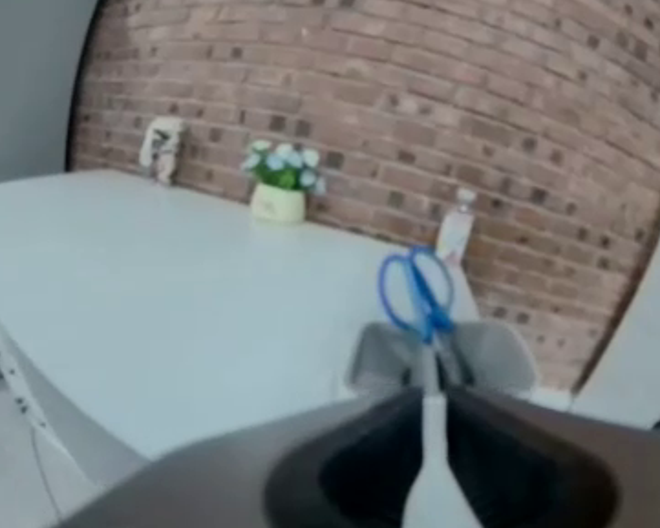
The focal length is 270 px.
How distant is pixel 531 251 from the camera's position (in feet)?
1.939

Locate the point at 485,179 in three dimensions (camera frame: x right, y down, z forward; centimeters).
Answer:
(36.8, -21.1, 58.0)

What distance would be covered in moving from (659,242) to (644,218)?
0.088m

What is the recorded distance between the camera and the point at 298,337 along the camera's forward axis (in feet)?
0.993

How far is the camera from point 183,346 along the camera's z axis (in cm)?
26.4

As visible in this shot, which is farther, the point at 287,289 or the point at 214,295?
the point at 287,289

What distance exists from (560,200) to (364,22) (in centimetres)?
68.4

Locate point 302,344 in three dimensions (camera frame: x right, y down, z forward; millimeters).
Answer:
(-30, 83, 293)

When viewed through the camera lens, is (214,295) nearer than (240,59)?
Yes

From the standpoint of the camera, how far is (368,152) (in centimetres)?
65.3

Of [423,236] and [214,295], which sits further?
[423,236]

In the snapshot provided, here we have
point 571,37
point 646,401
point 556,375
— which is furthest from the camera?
point 556,375

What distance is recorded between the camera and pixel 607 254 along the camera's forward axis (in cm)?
51.3

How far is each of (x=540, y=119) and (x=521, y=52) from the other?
182 mm

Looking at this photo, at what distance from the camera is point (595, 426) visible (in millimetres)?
42

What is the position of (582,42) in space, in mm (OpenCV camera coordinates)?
(583, -587, 378)

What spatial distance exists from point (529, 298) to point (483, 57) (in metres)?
0.666

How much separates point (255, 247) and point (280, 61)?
509mm

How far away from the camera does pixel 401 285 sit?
45.9cm

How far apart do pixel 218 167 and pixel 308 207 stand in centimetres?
29.8

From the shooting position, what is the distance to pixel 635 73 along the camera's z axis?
1.105ft

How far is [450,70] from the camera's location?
20.79 inches

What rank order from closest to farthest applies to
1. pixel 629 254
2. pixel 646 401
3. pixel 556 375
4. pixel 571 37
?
1. pixel 646 401
2. pixel 571 37
3. pixel 629 254
4. pixel 556 375
